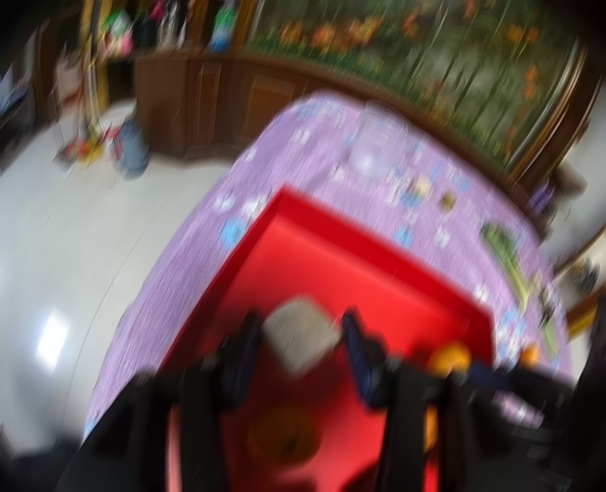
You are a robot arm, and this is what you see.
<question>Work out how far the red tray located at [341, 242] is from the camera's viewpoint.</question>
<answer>~0.178 meters</answer>
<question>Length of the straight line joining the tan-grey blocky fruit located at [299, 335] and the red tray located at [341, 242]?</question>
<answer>~0.091 meters</answer>
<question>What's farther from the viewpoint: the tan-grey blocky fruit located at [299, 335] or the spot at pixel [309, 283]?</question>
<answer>The spot at pixel [309, 283]</answer>
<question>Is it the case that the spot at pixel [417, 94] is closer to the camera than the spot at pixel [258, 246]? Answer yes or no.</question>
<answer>No</answer>
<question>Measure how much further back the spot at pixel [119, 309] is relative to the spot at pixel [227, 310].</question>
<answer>~0.596 meters</answer>
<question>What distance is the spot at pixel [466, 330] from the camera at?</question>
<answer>~0.191 meters</answer>
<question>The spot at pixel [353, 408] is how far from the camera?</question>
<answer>~0.122 meters</answer>
